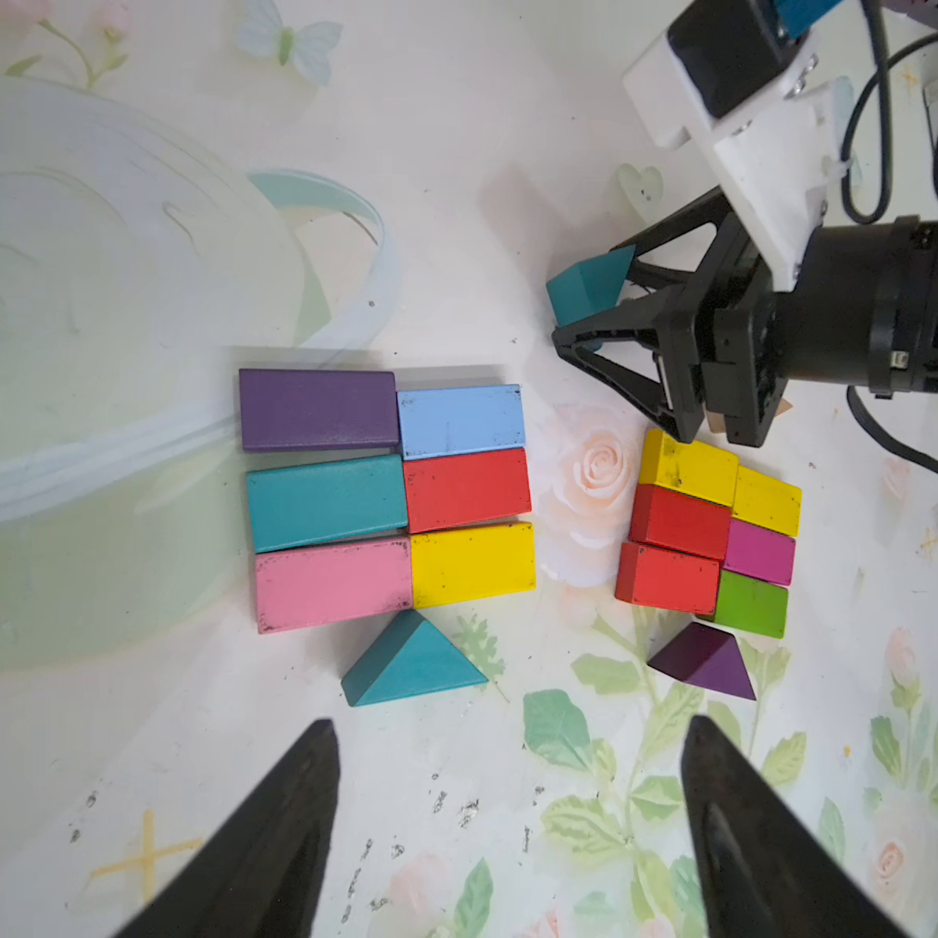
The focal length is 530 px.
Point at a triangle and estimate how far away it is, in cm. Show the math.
Pixel: (697, 659)
Opposite edges: (699, 687), (719, 629)
Span in pixels = √((719 − 699)² + (687 − 629)²) = 61 px
Actual span ≈ 3.2 cm
Depth = focal length × actual span ÷ span in pixels = 530 × 3.2 ÷ 61 = 27.8 cm
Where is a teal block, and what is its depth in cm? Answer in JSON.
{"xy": [410, 662], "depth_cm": 21.0}
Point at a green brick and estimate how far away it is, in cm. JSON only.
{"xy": [749, 603], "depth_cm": 31.5}
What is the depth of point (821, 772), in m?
0.359
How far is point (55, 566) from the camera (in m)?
0.184
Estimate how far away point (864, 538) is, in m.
0.395
